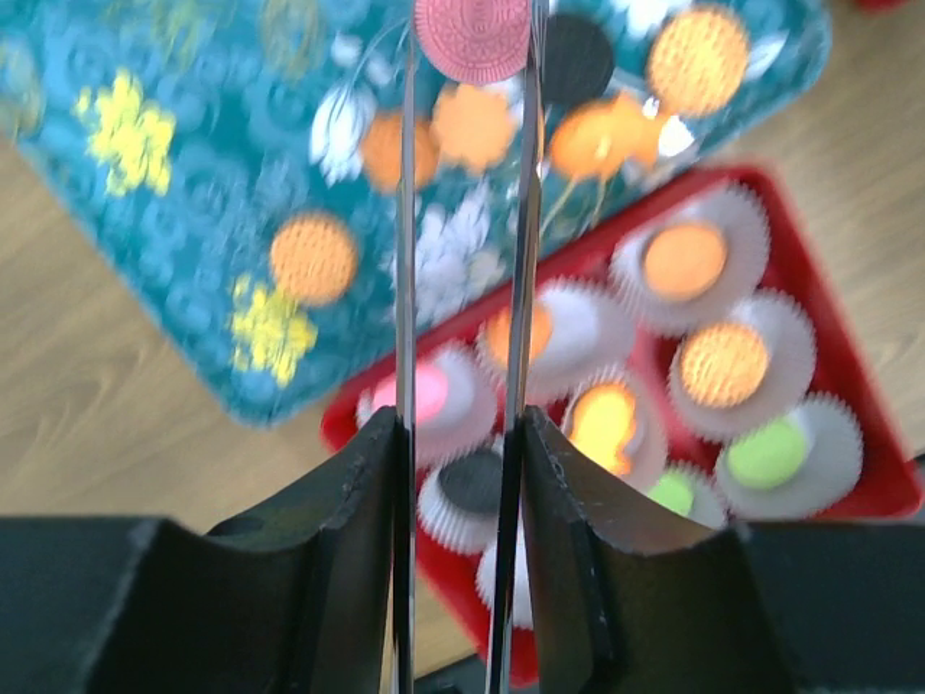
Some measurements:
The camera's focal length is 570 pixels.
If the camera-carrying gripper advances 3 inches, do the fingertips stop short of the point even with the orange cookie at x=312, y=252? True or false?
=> True
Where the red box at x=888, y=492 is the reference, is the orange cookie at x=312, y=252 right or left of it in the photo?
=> Left
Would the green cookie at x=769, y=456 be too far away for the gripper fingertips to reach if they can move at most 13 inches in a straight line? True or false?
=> False
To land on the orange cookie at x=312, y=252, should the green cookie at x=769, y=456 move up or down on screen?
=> Up
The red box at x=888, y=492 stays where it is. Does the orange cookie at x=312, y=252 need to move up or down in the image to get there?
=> Down
